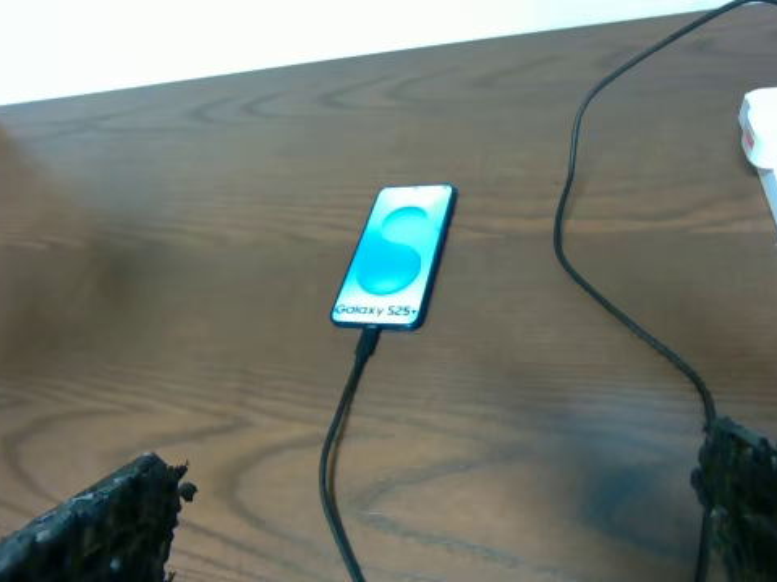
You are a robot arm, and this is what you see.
distance from fingertips to the phone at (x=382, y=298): 0.321 meters
